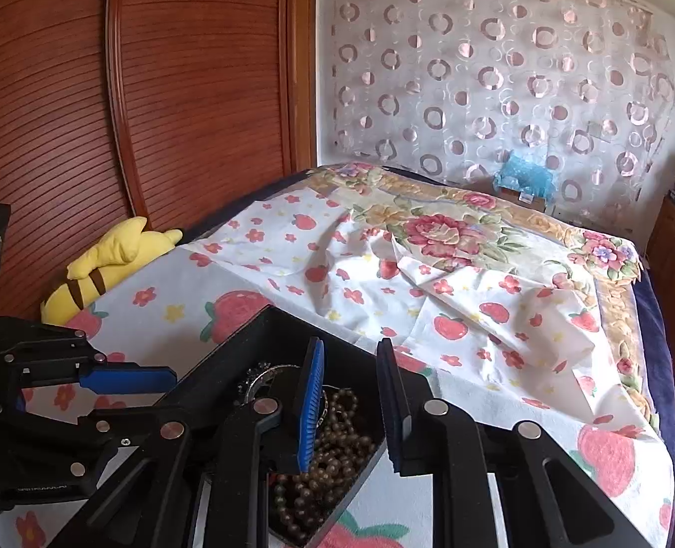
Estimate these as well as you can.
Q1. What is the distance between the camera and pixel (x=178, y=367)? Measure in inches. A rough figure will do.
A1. roughly 10 inches

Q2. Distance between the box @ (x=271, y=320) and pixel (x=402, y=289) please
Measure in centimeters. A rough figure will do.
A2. roughly 54 centimeters

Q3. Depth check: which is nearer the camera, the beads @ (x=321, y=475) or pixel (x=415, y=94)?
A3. the beads @ (x=321, y=475)

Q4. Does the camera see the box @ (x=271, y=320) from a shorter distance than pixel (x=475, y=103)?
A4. yes

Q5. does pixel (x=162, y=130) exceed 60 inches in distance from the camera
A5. no

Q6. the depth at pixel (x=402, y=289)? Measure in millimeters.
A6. roughly 732 millimeters

